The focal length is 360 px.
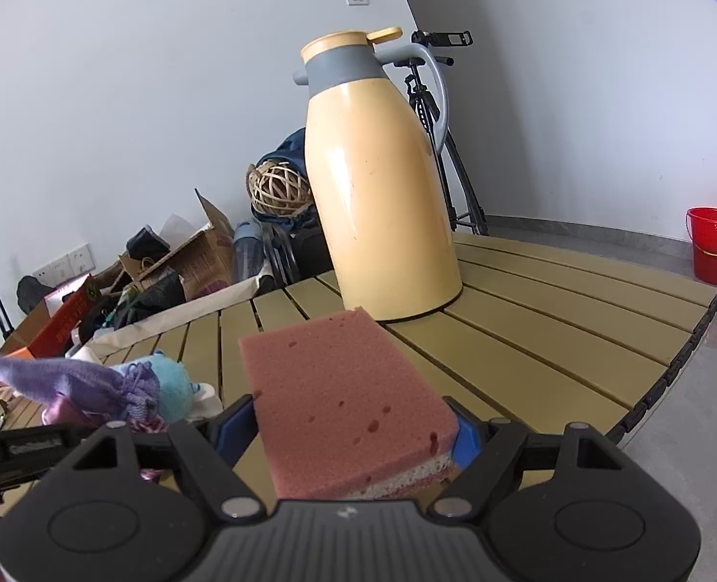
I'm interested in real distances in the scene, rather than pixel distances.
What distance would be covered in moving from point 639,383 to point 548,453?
0.545 ft

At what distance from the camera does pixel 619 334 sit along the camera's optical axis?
23.2 cm

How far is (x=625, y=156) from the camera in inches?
59.15

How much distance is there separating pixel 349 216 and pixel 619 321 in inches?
10.67

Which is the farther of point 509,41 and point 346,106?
point 509,41

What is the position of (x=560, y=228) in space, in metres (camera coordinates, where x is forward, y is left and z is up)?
(2.115, -1.341, 0.439)

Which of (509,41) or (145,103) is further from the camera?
(509,41)

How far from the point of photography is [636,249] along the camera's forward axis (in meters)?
1.64

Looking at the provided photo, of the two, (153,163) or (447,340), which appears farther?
(153,163)

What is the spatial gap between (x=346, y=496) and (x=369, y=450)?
0.02m

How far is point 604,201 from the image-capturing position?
1.74m

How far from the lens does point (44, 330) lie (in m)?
0.56

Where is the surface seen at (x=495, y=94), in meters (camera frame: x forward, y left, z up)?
(2.116, -0.953, 1.381)

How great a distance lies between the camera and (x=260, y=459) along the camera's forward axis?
0.21 m

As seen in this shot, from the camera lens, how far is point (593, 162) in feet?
5.62

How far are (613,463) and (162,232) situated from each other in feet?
3.53

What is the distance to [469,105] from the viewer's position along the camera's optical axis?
92.81 inches

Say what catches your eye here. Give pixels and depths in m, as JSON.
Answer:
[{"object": "grey collar", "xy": [346, 66], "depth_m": 0.317}]
